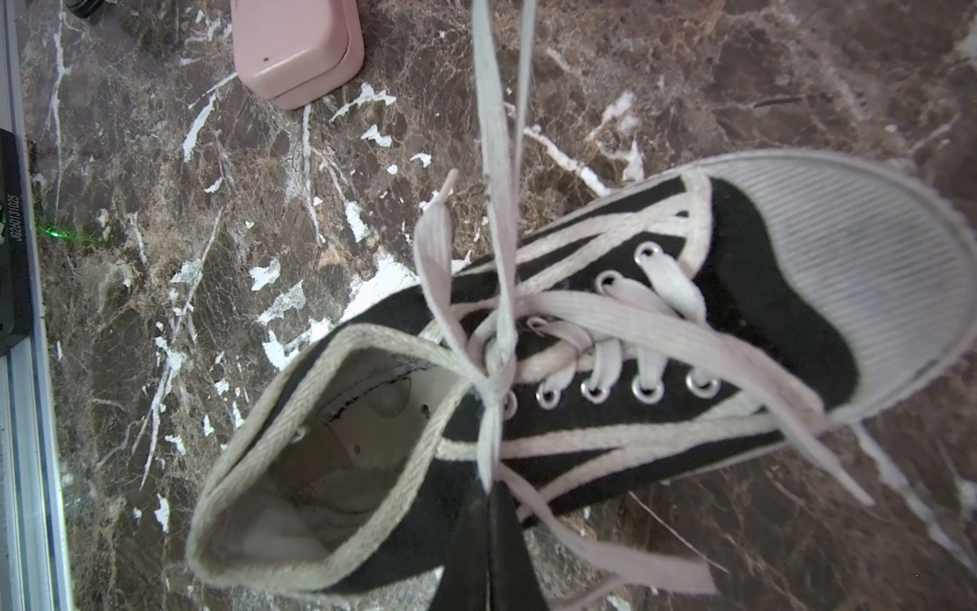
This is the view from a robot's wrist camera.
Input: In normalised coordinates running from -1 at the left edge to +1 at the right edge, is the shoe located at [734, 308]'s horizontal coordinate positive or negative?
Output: Positive.
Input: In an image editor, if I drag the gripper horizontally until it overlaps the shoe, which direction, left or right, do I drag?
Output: Right.
